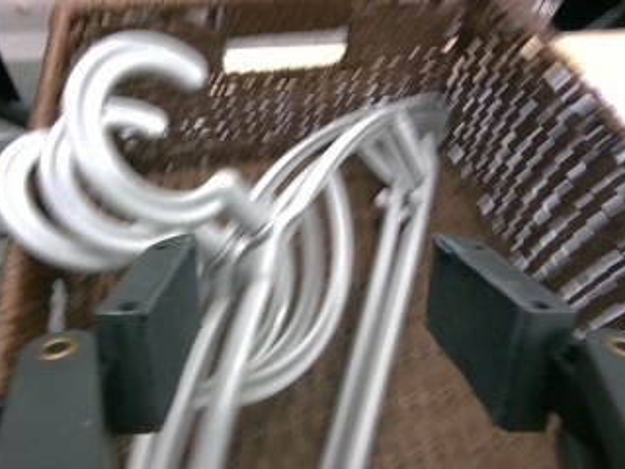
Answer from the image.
> How far would I have to move to get from the spot at pixel (565, 354) to the spot at pixel (43, 112) in a straight line in meters? Answer in a sentence.
The distance of the spot at pixel (565, 354) from the spot at pixel (43, 112) is about 0.207 meters.
> In three-dimensional space, how far apart are the spot at pixel (584, 163) and the spot at pixel (420, 126) in meters? Reply in plain English.
Straight-line distance, the spot at pixel (584, 163) to the spot at pixel (420, 126): 0.117 meters.
> Depth comparison between the spot at pixel (30, 266) and the spot at pixel (565, 354): which is farther? Answer in a sentence.
In this photo, of the spot at pixel (30, 266) and the spot at pixel (565, 354), the more distant one is the spot at pixel (30, 266).
> Looking at this photo, what's the depth of the spot at pixel (43, 112) in meters? Answer in a sentence.
The z-distance from the camera to the spot at pixel (43, 112) is 0.179 meters.
> Work out how far the spot at pixel (588, 118) is from the spot at pixel (555, 176). (Unit: meters) Answer in a sentence.
Measured point to point, the spot at pixel (588, 118) and the spot at pixel (555, 176) are 0.035 meters apart.
> Of the two, the spot at pixel (584, 163) and the spot at pixel (420, 126), which is closest to the camera? Answer in a sentence.
Comparing the spot at pixel (584, 163) with the spot at pixel (420, 126), the nearer to the camera is the spot at pixel (584, 163).
